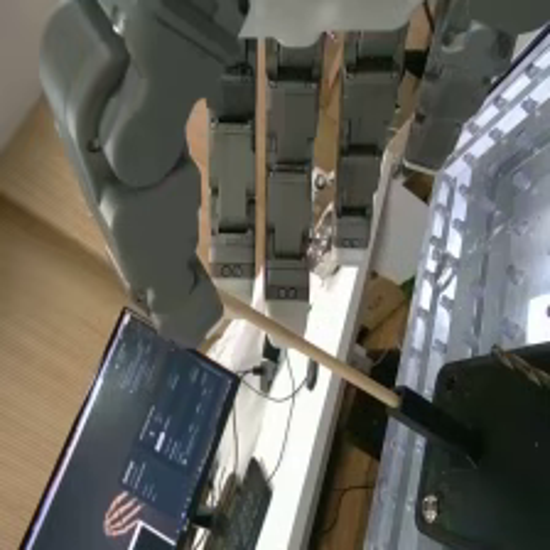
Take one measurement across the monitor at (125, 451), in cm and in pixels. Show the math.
True size ≈ 31.8 cm
Opposite edges: (74, 429), (202, 485)
Size in the image = √((202 − 74)² + (485 − 429)²) = 140 px
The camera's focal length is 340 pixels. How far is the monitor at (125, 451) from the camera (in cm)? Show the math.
Distance = focal length × true size ÷ size in the image = 340 × 31.8 ÷ 140 = 77.2 cm
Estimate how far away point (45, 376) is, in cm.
230.0
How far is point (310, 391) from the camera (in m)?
0.591
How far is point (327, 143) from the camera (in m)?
3.456
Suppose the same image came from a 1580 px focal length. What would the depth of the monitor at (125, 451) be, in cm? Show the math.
Distance = focal length × true size ÷ size in the image = 1580 × 31.8 ÷ 140 = 358.9 cm
